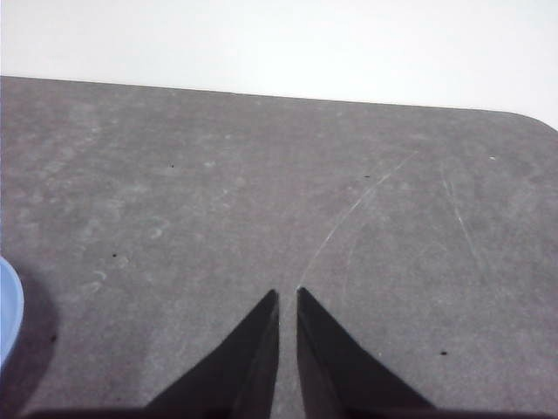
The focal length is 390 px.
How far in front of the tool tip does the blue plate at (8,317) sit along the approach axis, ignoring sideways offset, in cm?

The blue plate at (8,317) is 9.3 centimetres ahead.

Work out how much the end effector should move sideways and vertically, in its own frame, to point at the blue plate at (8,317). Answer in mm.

In the gripper frame, pointing the fingers straight at the blue plate at (8,317) calls for a shift of 168 millimetres left and 75 millimetres down.

